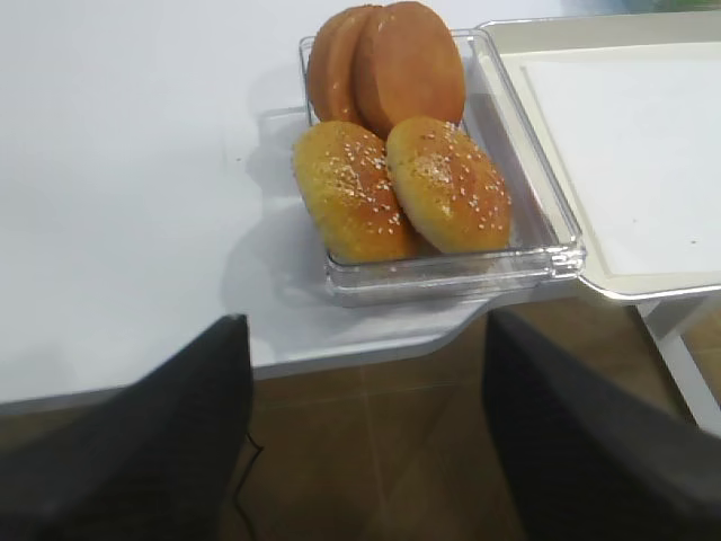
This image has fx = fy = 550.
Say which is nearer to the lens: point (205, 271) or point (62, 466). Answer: point (62, 466)
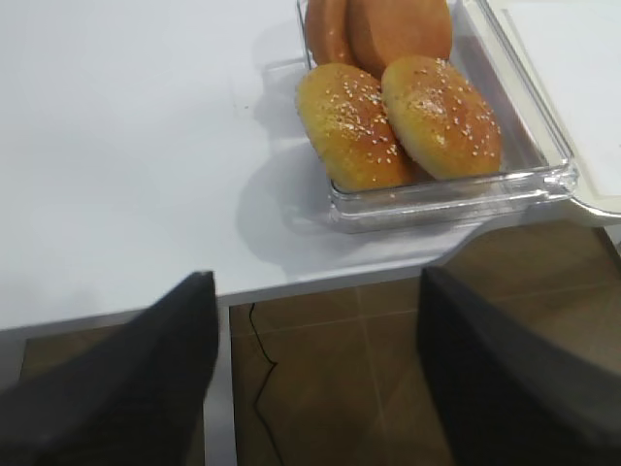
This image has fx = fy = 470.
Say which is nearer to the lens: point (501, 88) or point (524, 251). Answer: point (501, 88)
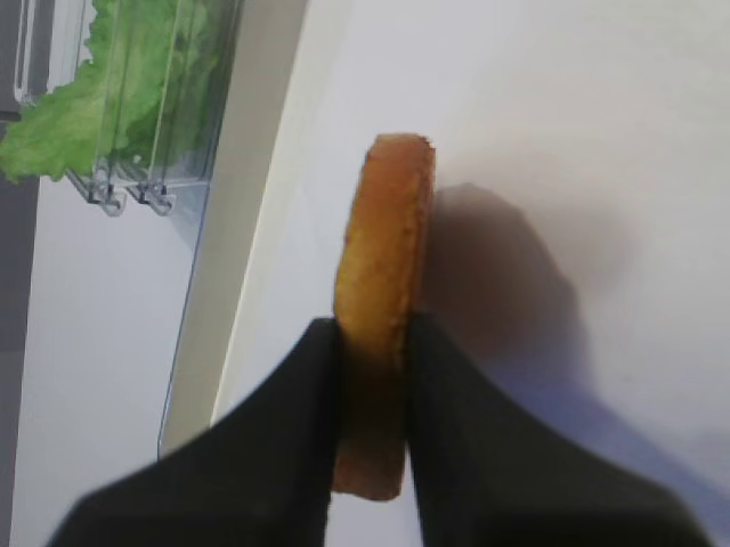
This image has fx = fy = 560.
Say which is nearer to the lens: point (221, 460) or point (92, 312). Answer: point (221, 460)
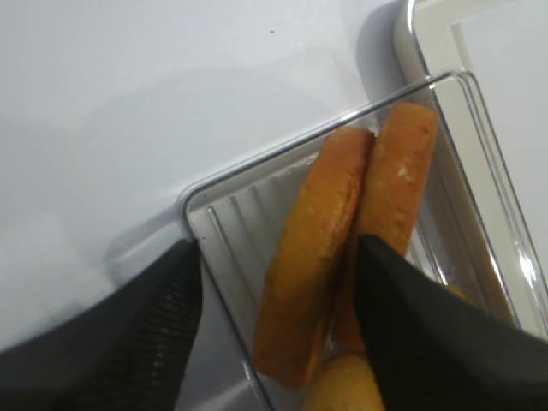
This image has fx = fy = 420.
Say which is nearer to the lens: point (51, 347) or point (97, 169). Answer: point (51, 347)
